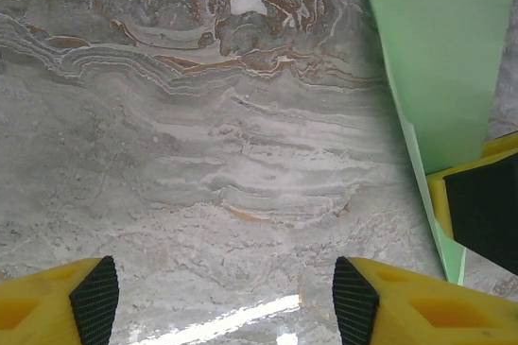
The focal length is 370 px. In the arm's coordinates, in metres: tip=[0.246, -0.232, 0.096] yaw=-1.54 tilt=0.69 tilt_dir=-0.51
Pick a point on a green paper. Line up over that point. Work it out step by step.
Green paper: pixel (440, 33)
Spot straight below the gripper: (153, 238)
Error right in the image ≈ 0.184 m
Error up in the image ≈ 0.122 m
Image right, in the arm's axes = (cos(yaw), sin(yaw)) = (cos(-1.54), sin(-1.54)) = (0.031, -1.000)
Image up, in the arm's axes = (-sin(yaw), cos(yaw)) = (1.000, 0.031)
Move = error right × image right + error up × image up = 0.184 × (0.031, -1.000) + 0.122 × (1.000, 0.031) = (0.128, -0.180) m
New position = tip + move = (0.246, -0.232) + (0.128, -0.180) = (0.374, -0.412) m
Distance to move = √(0.128² + (-0.180)²) = 0.221 m
Already lined up (within 0.02 m)? 0.221 ≥ 0.02, so no
